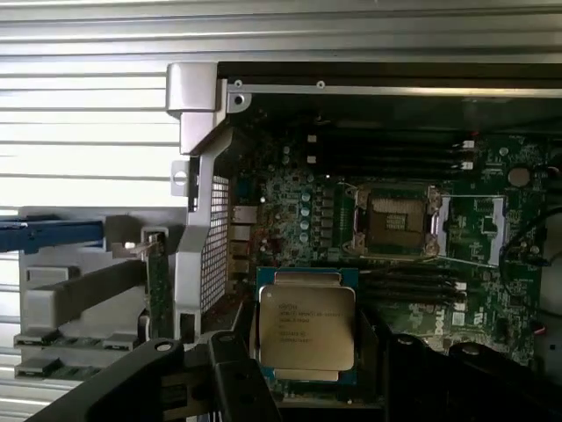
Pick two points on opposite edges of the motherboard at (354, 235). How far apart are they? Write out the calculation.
True span ≈ 30.8 cm
Edges: (231, 226), (541, 251)
Span in pixels = √((541 − 231)² + (251 − 226)²) = 311 px
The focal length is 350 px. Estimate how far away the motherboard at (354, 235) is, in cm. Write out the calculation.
Distance = focal length × true span / span in pixels = 350 × 30.8 / 311 = 34.7 cm
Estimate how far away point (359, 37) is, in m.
0.365
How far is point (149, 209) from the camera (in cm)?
39.8
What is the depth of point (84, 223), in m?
0.343
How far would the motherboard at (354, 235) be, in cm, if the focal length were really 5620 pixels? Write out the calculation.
Distance = focal length × true span / span in pixels = 5620 × 30.8 / 311 = 556.6 cm
